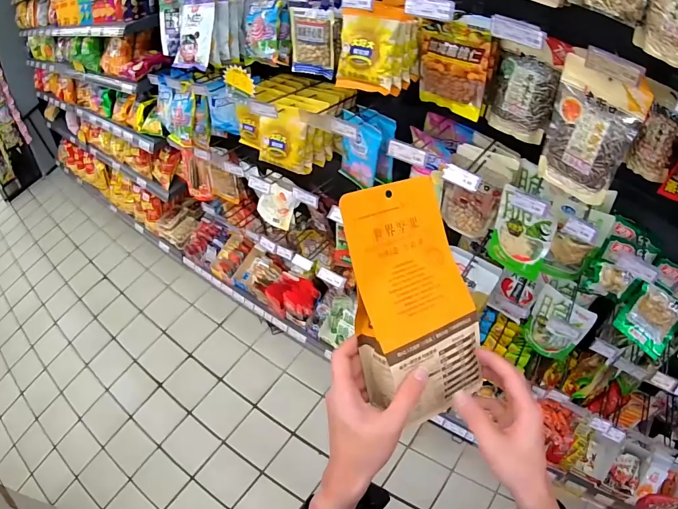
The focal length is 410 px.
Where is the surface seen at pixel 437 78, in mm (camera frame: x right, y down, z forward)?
(223, -409, 864)

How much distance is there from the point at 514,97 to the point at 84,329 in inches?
83.21

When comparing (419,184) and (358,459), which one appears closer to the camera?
(358,459)

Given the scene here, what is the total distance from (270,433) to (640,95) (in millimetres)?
1621

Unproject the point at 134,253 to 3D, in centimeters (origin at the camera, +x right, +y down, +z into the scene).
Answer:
(-121.4, -1.0, 220.0)

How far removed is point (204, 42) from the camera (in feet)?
3.273

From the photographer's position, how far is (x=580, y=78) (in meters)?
0.611

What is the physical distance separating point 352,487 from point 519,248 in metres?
0.775

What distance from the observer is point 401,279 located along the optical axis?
0.378 meters

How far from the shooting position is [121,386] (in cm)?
160.7

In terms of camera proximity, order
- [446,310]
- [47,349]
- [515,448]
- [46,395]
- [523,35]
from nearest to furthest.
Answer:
1. [515,448]
2. [446,310]
3. [523,35]
4. [46,395]
5. [47,349]

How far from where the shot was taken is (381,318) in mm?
357

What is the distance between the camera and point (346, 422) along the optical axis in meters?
0.348

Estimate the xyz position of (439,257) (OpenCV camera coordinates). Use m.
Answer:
(0.099, 0.003, 0.396)

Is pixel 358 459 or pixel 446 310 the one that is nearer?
pixel 358 459

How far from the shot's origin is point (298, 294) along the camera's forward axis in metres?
1.610

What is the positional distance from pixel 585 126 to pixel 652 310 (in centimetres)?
53.2

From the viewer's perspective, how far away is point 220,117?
4.371ft

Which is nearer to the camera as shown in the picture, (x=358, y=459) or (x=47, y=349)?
(x=358, y=459)

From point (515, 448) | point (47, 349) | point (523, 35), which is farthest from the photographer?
point (47, 349)

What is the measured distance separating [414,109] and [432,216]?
762mm

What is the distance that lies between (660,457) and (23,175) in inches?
175.08

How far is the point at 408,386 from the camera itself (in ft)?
1.150
